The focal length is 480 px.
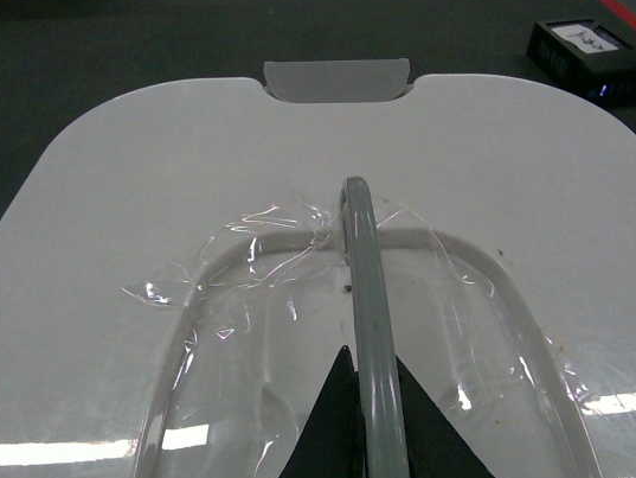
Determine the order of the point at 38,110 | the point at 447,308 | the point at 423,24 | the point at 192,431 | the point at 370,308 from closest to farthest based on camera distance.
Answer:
the point at 370,308 < the point at 192,431 < the point at 447,308 < the point at 38,110 < the point at 423,24

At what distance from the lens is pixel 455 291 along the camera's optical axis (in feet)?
0.455

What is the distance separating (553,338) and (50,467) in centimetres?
12.7

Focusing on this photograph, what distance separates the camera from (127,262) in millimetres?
146

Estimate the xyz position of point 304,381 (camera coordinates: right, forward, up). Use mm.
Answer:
(-3, 120, -36)

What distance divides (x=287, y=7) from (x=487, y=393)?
0.767 meters

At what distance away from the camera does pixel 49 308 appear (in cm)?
13.3

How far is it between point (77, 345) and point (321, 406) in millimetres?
81

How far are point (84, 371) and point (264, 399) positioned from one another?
0.047 meters

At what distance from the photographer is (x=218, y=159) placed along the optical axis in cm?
18.1

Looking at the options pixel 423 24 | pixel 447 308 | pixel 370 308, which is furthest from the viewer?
pixel 423 24

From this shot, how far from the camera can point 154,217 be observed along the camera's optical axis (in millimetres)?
160

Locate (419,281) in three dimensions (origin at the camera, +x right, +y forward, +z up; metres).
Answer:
(0.030, 0.142, -0.013)

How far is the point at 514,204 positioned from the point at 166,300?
0.118 meters

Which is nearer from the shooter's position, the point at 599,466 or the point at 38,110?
the point at 599,466

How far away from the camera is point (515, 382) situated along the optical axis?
0.118 meters

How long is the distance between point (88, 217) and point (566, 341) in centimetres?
15.2

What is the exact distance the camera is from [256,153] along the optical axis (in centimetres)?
18.3

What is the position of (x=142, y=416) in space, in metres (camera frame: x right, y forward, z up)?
(-0.041, 0.111, -0.042)

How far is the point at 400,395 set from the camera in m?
0.074

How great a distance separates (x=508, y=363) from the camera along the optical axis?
12.2 centimetres

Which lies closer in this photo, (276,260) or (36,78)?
(276,260)
